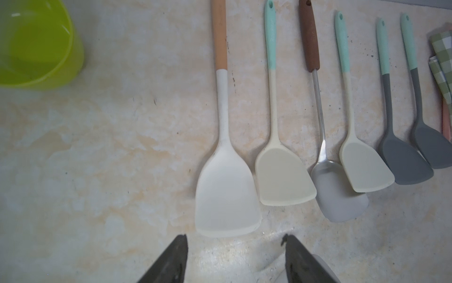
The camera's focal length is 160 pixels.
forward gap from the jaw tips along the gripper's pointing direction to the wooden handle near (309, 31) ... 264 mm.
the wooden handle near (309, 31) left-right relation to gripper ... Right.
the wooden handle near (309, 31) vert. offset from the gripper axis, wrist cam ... Up 135 mm.
